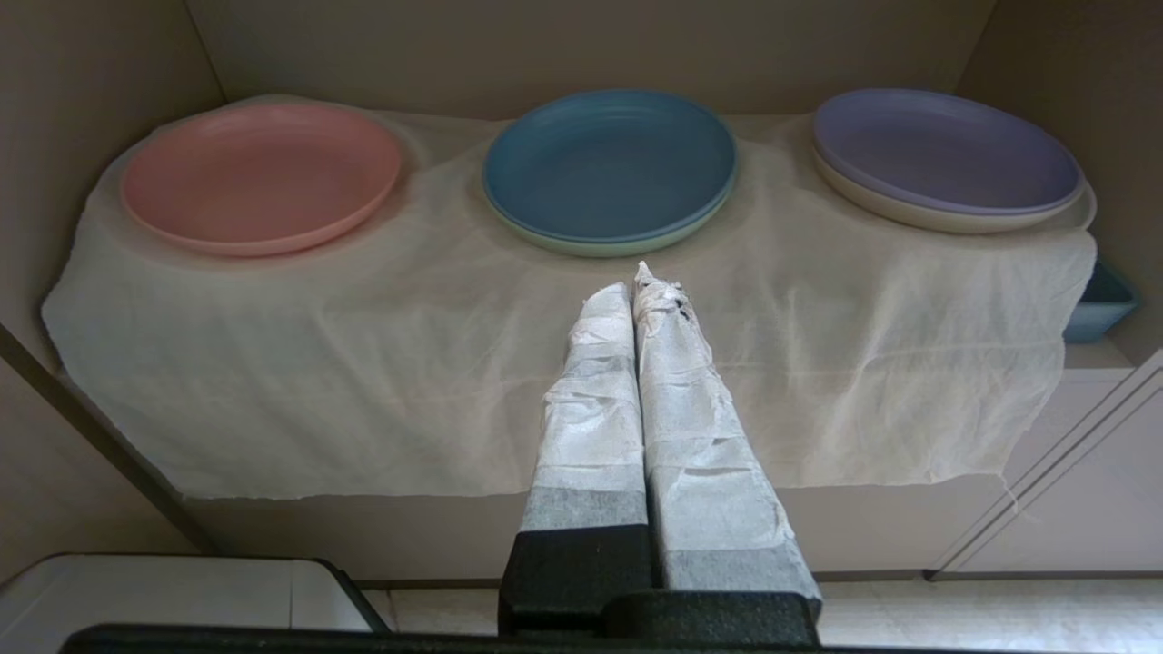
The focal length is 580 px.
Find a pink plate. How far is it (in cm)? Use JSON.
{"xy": [264, 178], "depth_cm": 47.1}
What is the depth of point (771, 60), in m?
0.587
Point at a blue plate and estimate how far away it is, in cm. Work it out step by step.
Location: (611, 164)
Endpoints: (483, 173), (734, 173)
Size in the image = 734 − 483 = 251 px
True size ≈ 18.9 cm
Depth = focal length × true size / size in the image = 580 × 18.9 / 251 = 43.7 cm
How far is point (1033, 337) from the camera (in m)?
0.425
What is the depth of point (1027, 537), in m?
0.648
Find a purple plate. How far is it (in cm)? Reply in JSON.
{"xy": [927, 146], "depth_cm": 48.3}
